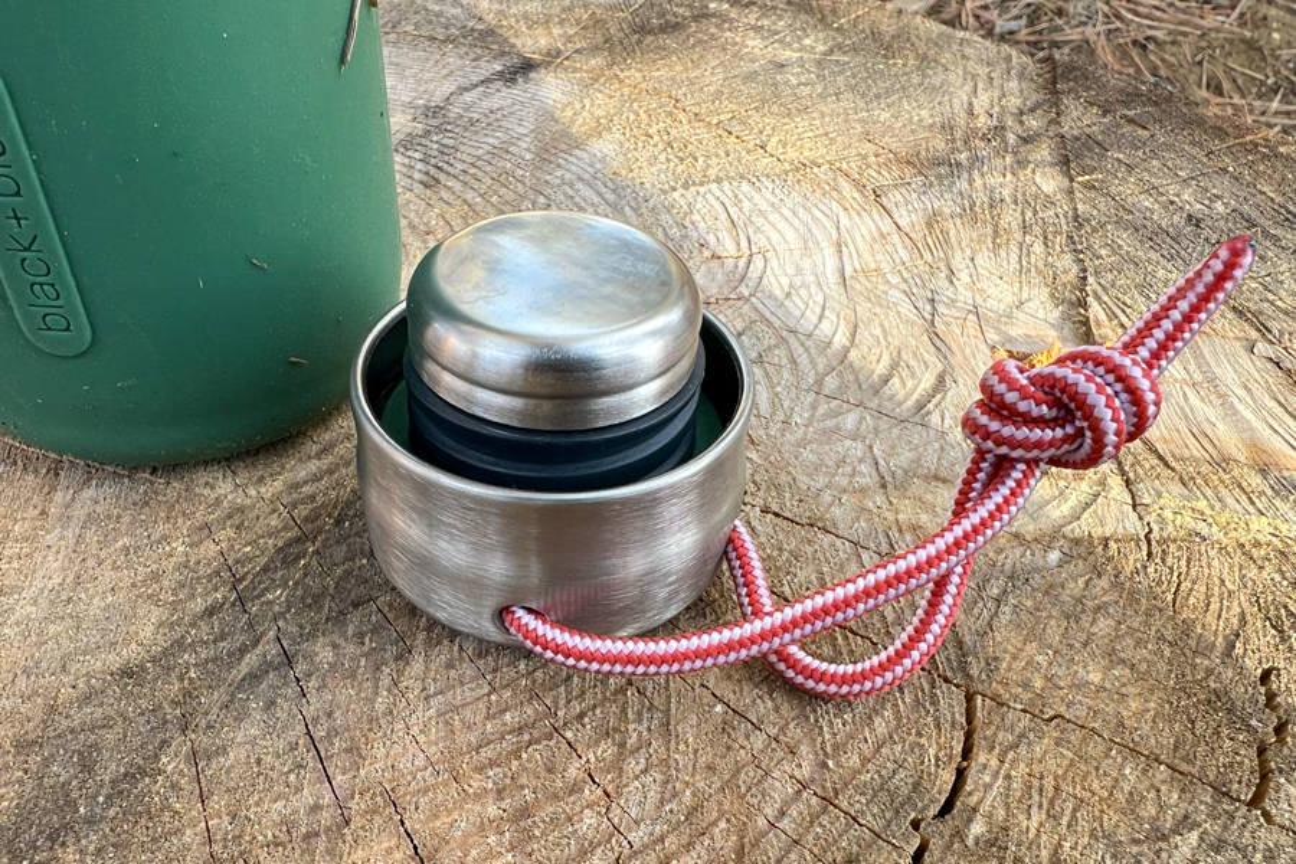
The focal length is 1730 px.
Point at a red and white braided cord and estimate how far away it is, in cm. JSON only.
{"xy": [981, 507], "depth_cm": 29.7}
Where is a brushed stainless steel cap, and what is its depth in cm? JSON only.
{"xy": [553, 321], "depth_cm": 28.5}
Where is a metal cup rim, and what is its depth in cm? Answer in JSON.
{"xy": [534, 496], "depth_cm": 28.6}
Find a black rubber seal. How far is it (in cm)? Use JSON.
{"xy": [555, 448], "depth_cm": 29.4}
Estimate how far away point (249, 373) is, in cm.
33.4
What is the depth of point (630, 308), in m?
0.289
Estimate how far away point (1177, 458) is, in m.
0.351
